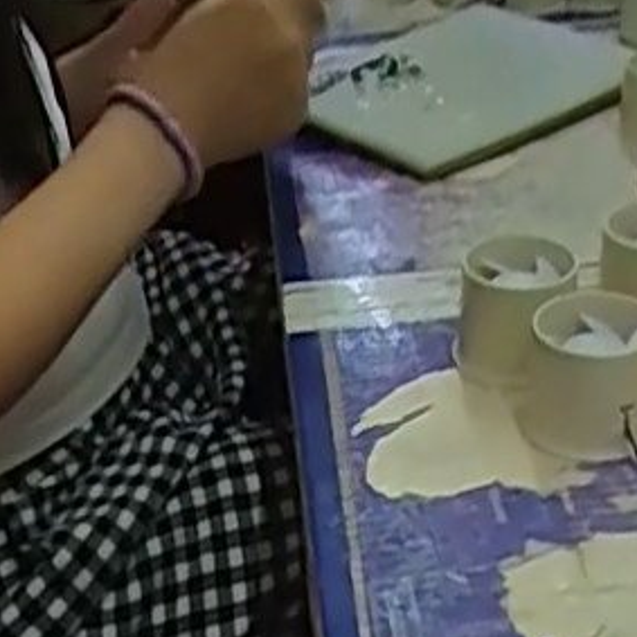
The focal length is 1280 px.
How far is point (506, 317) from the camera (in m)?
0.550
